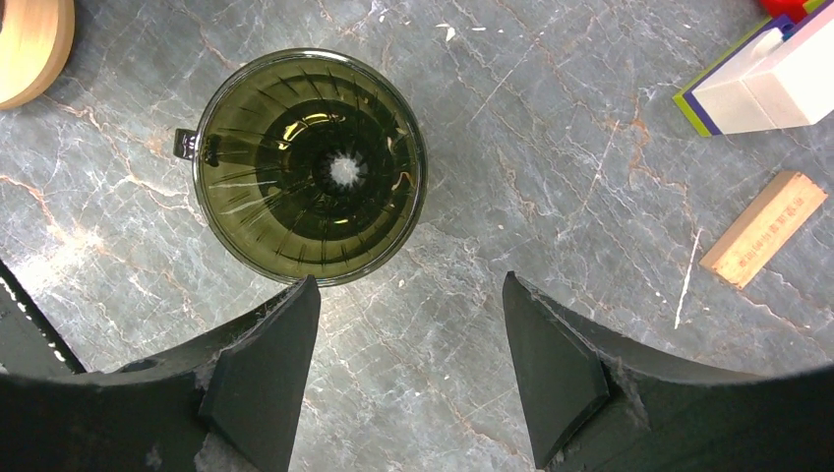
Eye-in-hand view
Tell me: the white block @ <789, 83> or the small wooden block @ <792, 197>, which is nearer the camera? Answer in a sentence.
Between the small wooden block @ <792, 197> and the white block @ <789, 83>, the nearer to the camera turns out to be the white block.

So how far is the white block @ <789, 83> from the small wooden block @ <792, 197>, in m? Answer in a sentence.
The distance separating the white block @ <789, 83> and the small wooden block @ <792, 197> is roughly 0.104 meters.

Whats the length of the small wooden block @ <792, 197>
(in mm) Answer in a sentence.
The longest side of the small wooden block @ <792, 197> is approximately 76 millimeters.

